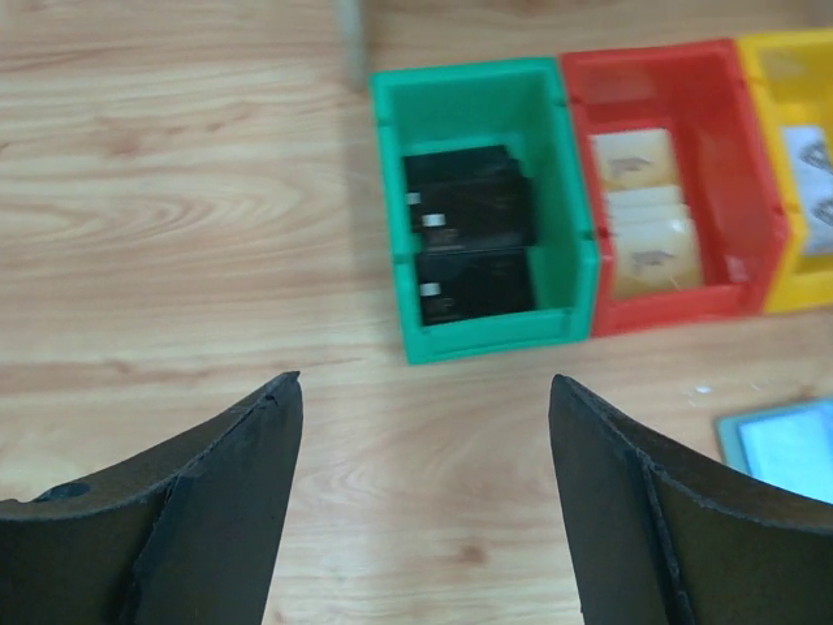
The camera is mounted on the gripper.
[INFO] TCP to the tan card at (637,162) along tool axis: 0.28 meters.
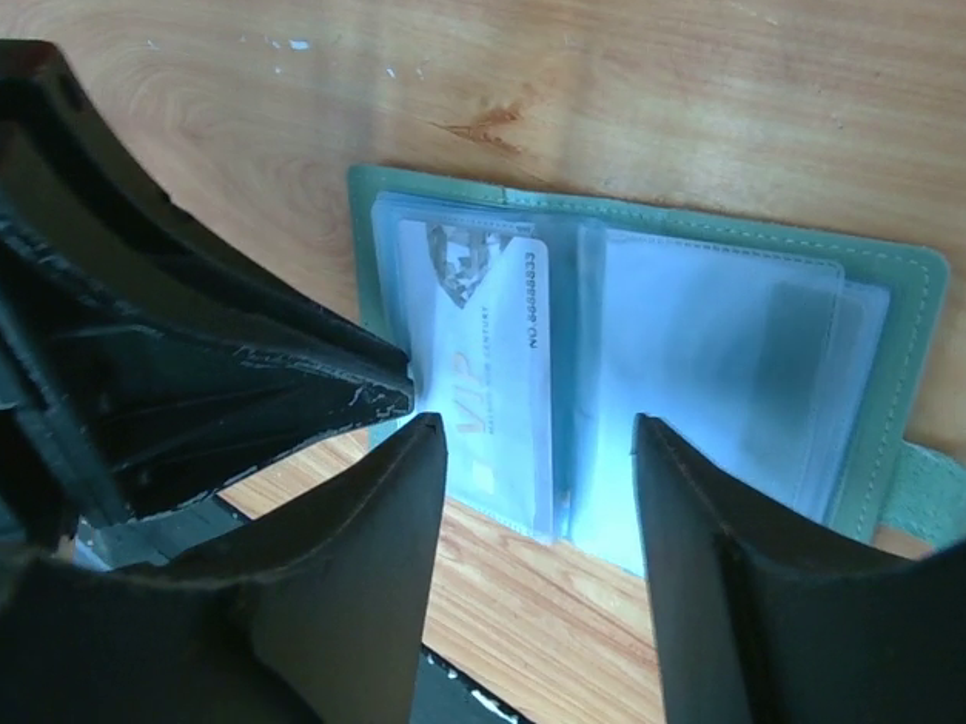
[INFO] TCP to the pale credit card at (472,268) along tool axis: 0.05 meters.
